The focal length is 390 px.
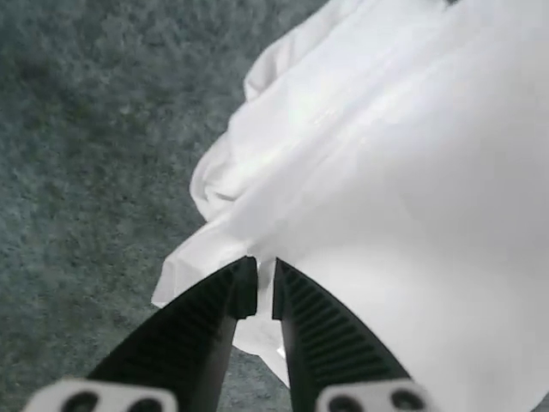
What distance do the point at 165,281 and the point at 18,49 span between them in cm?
10.2

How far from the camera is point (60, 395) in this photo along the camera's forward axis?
6.9 cm

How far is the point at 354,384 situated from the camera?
79mm

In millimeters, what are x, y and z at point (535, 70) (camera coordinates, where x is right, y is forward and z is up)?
(82, 126, 44)

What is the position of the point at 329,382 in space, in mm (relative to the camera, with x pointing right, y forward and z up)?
(10, 81, -37)

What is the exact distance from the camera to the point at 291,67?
0.122 meters

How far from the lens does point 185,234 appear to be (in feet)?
0.516

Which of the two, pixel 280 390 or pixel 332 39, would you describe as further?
pixel 280 390

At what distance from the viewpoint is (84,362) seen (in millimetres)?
197

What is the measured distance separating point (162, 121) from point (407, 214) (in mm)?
95

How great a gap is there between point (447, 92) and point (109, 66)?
111mm

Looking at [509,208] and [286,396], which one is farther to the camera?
[286,396]

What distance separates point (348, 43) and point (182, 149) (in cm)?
6.8

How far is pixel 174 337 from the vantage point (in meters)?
0.092

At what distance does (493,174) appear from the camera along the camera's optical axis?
0.136m

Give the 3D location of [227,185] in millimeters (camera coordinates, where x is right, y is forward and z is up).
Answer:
(-20, 138, 7)

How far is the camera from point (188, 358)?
86 mm

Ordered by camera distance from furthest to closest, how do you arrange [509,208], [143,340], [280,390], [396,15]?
[280,390] > [509,208] > [396,15] > [143,340]

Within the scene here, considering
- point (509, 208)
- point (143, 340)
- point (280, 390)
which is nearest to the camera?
point (143, 340)

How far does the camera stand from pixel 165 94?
0.133m

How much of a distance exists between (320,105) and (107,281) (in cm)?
12.2

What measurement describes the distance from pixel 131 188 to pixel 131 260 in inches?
1.39

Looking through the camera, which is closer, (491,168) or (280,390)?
(491,168)
